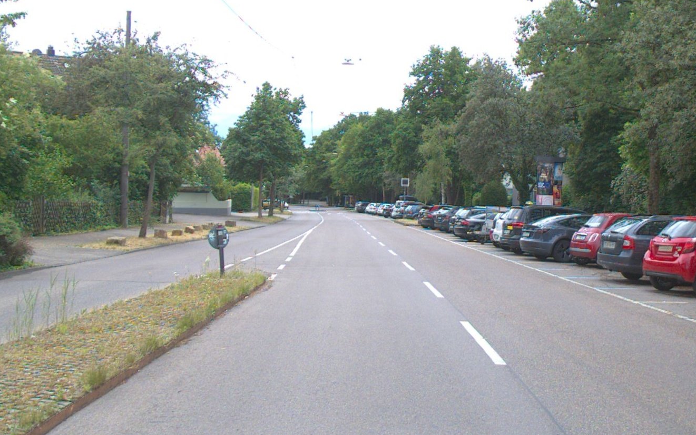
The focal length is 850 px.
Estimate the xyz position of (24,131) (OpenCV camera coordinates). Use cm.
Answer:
(-894, -229, 2431)

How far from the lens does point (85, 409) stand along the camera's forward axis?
6.24 metres

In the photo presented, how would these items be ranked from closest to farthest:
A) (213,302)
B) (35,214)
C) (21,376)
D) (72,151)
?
(21,376), (213,302), (35,214), (72,151)

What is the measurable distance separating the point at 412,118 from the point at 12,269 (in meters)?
60.3

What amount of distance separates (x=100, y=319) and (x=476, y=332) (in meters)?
4.46

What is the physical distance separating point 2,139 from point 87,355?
1745 cm

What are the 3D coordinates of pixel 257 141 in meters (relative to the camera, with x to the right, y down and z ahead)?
(-6.42, -5.18, 61.36)

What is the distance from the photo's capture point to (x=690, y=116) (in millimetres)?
19914

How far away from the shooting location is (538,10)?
101 feet

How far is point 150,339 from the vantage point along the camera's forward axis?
351 inches

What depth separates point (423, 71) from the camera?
3011 inches

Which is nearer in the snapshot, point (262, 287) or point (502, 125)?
point (262, 287)

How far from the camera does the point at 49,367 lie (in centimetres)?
729

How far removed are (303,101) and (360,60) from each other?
35.9 metres

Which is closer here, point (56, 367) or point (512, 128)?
point (56, 367)

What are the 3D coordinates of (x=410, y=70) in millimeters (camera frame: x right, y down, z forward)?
(5721, -12697, 76875)

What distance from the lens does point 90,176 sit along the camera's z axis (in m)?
36.8

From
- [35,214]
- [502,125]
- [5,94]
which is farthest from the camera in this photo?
[502,125]

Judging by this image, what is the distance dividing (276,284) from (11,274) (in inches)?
217

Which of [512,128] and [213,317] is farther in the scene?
[512,128]

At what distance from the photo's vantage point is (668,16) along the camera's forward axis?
71.1 feet

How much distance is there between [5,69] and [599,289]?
55.2ft

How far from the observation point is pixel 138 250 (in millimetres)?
25905
